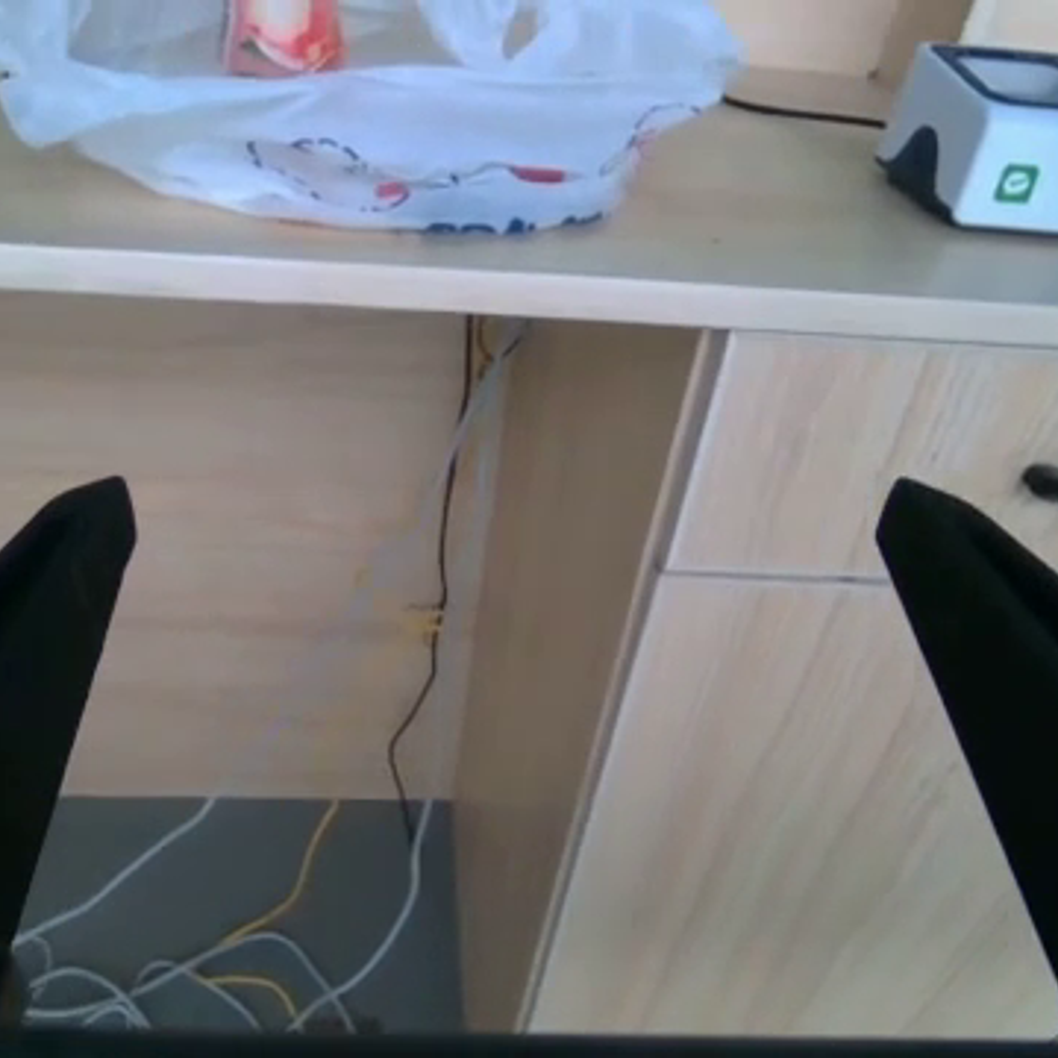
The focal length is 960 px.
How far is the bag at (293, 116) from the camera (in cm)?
40.9
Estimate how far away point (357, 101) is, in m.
0.381
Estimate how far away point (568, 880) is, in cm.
63.9
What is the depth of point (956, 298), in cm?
39.9
